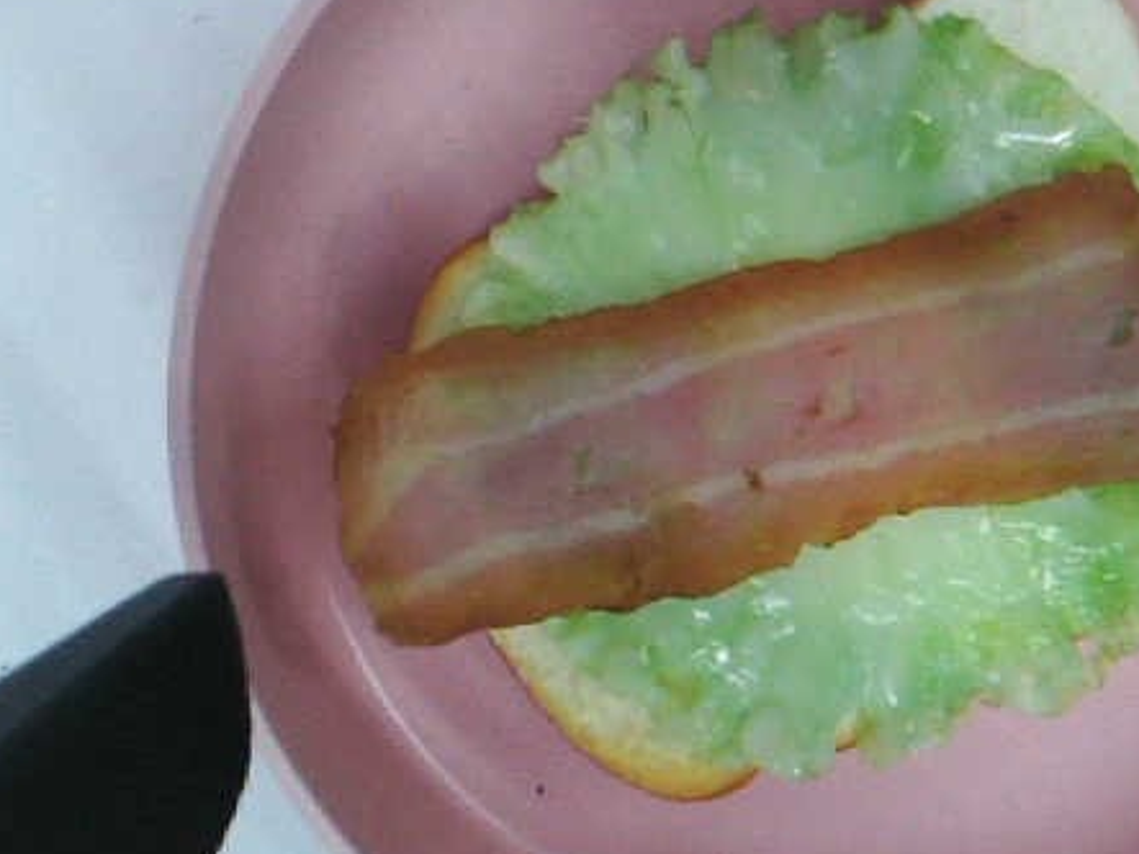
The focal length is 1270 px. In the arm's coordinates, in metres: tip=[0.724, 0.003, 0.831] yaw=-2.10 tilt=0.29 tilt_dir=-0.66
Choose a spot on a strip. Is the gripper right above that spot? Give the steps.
Strip: at (618, 456)
Where the gripper would land: (727, 539)
Gap right in the image ≈ -0.014 m
Gap up in the image ≈ 0.010 m
Image right, in the arm's axes = (cos(yaw), sin(yaw)) = (cos(-2.10), sin(-2.10)) = (-0.505, -0.863)
Image up, in the arm's axes = (-sin(yaw), cos(yaw)) = (0.863, -0.505)
Move = gap right × image right + gap up × image up = -0.014 × (-0.505, -0.863) + 0.010 × (0.863, -0.505) = (0.016, 0.007) m
Target = tip + move = (0.724, 0.003) + (0.016, 0.007) = (0.740, 0.010) m
Length of the move = √(0.016² + 0.007²) = 0.017 m
Lined up (within 0.02 m)? 0.017 < 0.02, so yes
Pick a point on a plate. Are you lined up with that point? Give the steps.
Plate: at (1094, 852)
Where the gripper would land: (727, 539)
Gap right in the image ≈ 0.067 m
Gap up in the image ≈ -0.066 m
Image right, in the arm's axes = (cos(yaw), sin(yaw)) = (cos(-2.10), sin(-2.10)) = (-0.505, -0.863)
Image up, in the arm's axes = (-sin(yaw), cos(yaw)) = (0.863, -0.505)
Move = gap right × image right + gap up × image up = 0.067 × (-0.505, -0.863) + (-0.066) × (0.863, -0.505) = (-0.091, -0.024) m
Target = tip + move = (0.724, 0.003) + (-0.091, -0.024) = (0.633, -0.021) m
Length of the move = √((-0.091)² + (-0.024)²) = 0.094 m
Lined up (within 0.02 m)? 0.094 ≥ 0.02, so no
